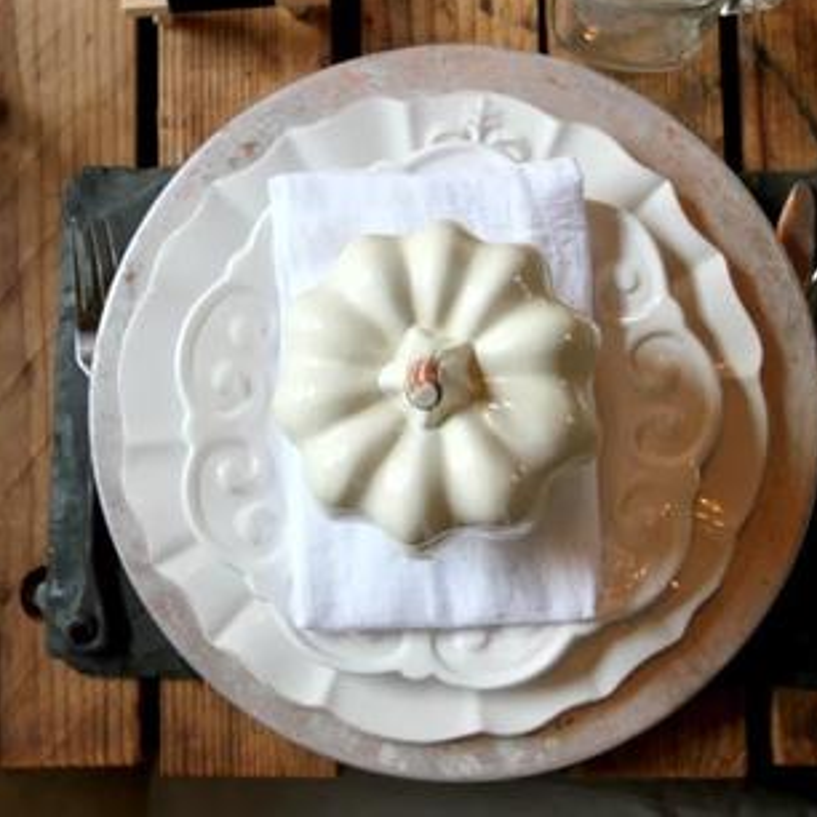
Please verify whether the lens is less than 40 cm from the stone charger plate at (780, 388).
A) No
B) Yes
A
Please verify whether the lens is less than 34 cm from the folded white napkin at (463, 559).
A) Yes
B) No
B
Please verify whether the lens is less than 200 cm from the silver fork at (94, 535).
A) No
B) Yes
B
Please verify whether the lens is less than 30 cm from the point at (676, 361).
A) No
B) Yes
A
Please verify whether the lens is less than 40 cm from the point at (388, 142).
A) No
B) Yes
A
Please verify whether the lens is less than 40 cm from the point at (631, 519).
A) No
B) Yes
A
